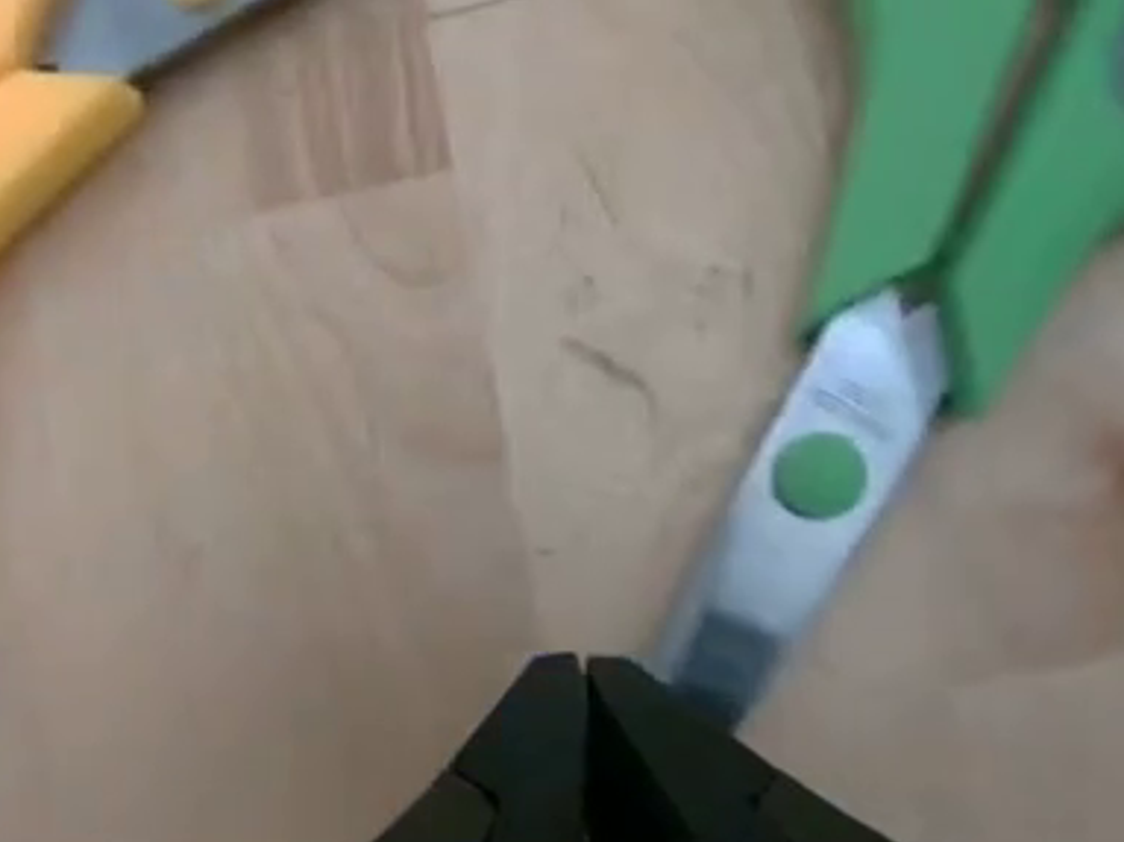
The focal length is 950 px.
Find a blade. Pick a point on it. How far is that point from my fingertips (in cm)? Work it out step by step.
Where the fingertips would meet: pixel (576, 685), depth ≈ 10.9 cm
Blade: pixel (867, 391), depth ≈ 10.6 cm
Ahead = object depth - fingertip depth = 10.6 - 10.9 = -0.3 cm
Right of the fingertips ≈ 3.2 cm
Down from the fingertips ≈ -3.3 cm
Distance = sqrt(ahead^2 + right^2 + down^2) = sqrt((-0.3)^2 + 3.2^2 + (-3.3)^2) = 4.6 cm
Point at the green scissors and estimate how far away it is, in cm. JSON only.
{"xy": [943, 271], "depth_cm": 10.5}
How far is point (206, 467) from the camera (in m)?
0.114
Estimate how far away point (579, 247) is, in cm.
11.2
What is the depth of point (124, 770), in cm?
11.1
